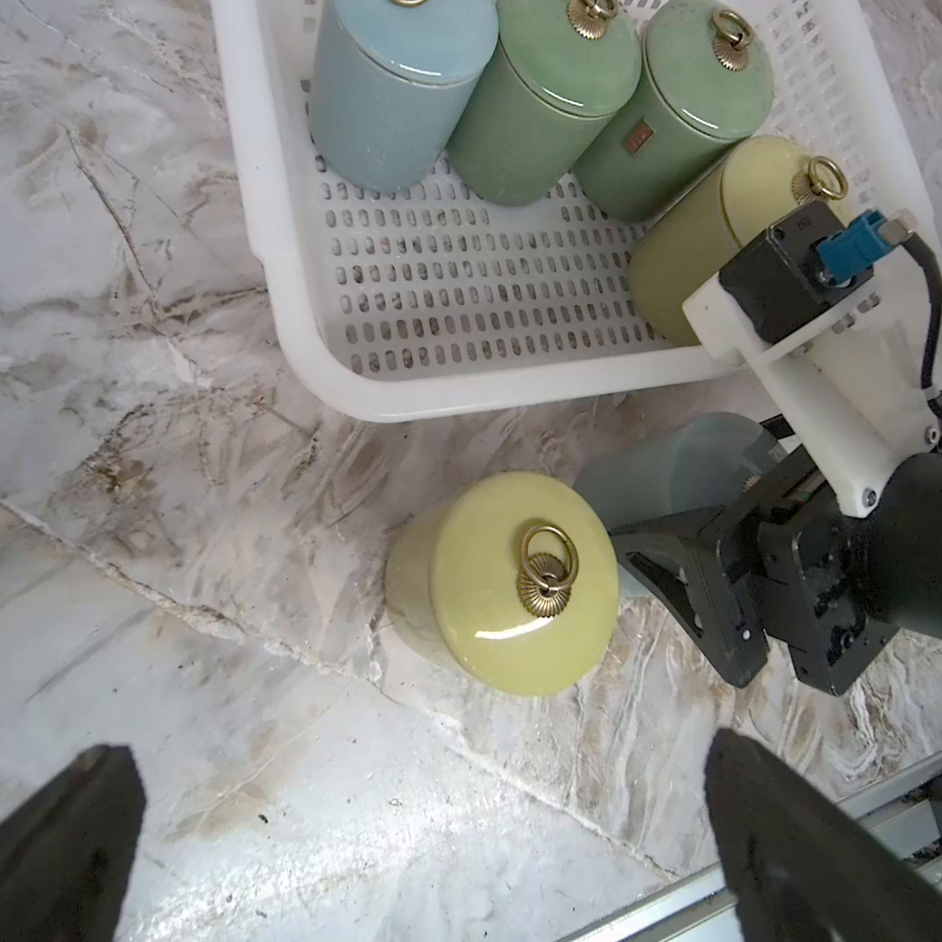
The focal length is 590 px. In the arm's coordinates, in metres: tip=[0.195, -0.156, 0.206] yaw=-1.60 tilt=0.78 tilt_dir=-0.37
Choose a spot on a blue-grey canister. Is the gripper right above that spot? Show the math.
Blue-grey canister: at (672, 467)
Where the gripper would land: (292, 659)
Error right in the image ≈ 0.148 m
Error up in the image ≈ 0.076 m
Image right, in the arm's axes = (cos(yaw), sin(yaw)) = (cos(-1.60), sin(-1.60)) = (-0.029, -1.000)
Image up, in the arm's axes = (-sin(yaw), cos(yaw)) = (1.000, -0.029)
Move = error right * image right + error up * image up = 0.148 * (-0.029, -1.000) + 0.076 * (1.000, -0.029) = (0.072, -0.150) m
Goal = tip + move = (0.195, -0.156) + (0.072, -0.150) = (0.267, -0.306) m
Distance to move = sqrt(0.072^2 + (-0.150)^2) = 0.166 m
Lined up (within 0.02 m)? 0.166 >= 0.02, so no
